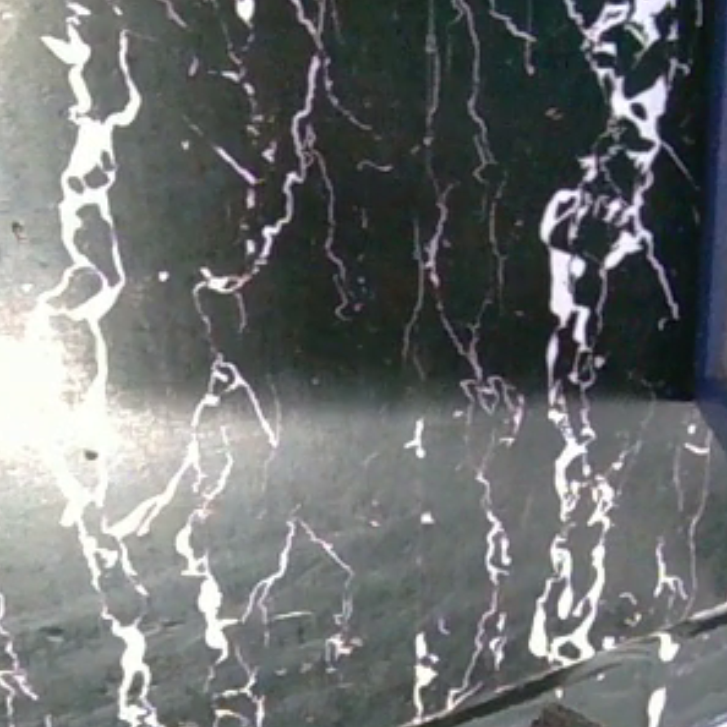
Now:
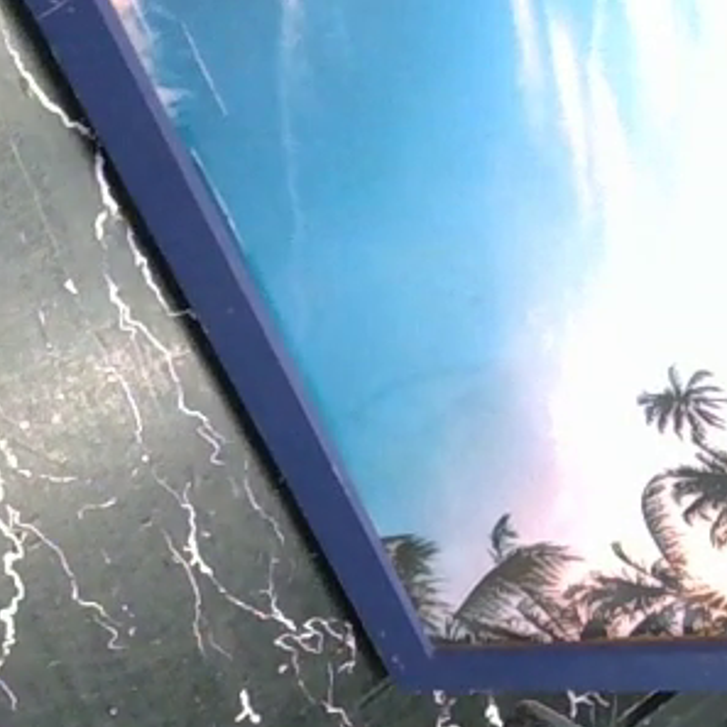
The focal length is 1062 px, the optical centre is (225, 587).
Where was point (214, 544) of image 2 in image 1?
[449, 257]
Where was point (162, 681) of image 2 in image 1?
[362, 372]
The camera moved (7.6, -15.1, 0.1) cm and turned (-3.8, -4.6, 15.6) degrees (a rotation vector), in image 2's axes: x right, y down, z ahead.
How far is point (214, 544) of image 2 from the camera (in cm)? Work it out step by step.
Same point in image 1: (449, 257)
Lens distortion: small
Without the rotation = (449, 257) rotated by (3.8, 4.6, -15.6) degrees = (434, 110)
Parallax in y = 110 − 544 = -434 px
Pixels from centre = 110 − 587 = -477 px
Depth = (focal length × move down − pixels from centre × move ahead) / parallax = (1062 × (-15.1) − (-477) × 0.1) / (-434) = (-16036.2 − (-47.7)) / (-434) = -15988.5 / (-434) = 36.8 cm
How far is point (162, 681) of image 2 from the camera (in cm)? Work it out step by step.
Same point in image 1: (362, 372)
Lens distortion: small
Without the rotation = (362, 372) rotated by (3.8, 4.6, -15.6) degrees = (377, 254)
Parallax in y = 254 − 681 = -427 px
Pixels from centre = 254 − 587 = -333 px
Depth = (focal length × move down − pixels from centre × move ahead) / parallax = (1062 × (-15.1) − (-333) × 0.1) / (-427) = (-16036.2 − (-33.3)) / (-427) = -16002.9 / (-427) = 37.5 cm
